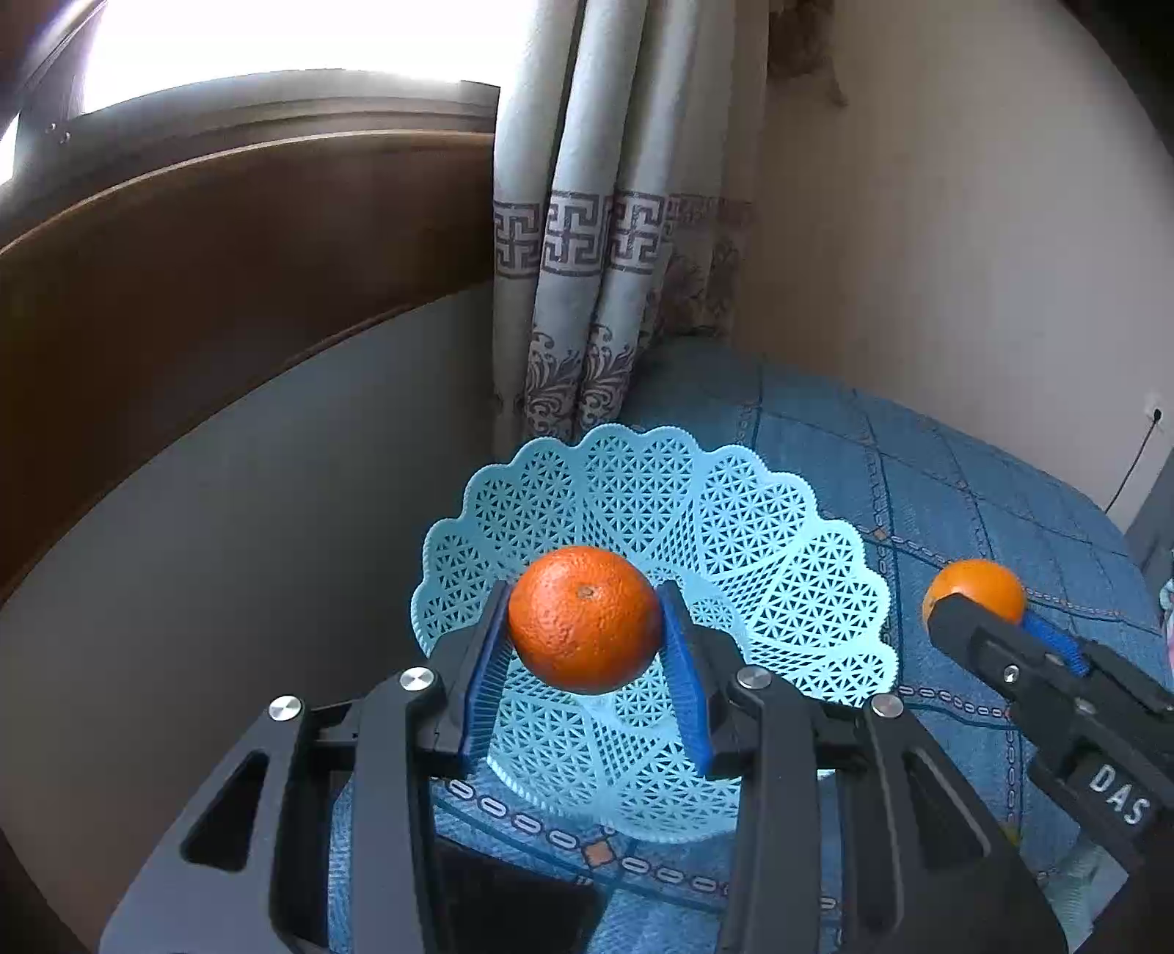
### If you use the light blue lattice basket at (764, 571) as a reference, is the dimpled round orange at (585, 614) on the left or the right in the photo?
left

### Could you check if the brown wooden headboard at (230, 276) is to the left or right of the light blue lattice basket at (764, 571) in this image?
left

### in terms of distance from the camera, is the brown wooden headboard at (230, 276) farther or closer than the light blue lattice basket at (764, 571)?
closer

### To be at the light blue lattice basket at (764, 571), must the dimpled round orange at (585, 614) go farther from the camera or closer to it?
farther

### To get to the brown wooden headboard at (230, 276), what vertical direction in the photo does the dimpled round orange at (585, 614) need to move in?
up

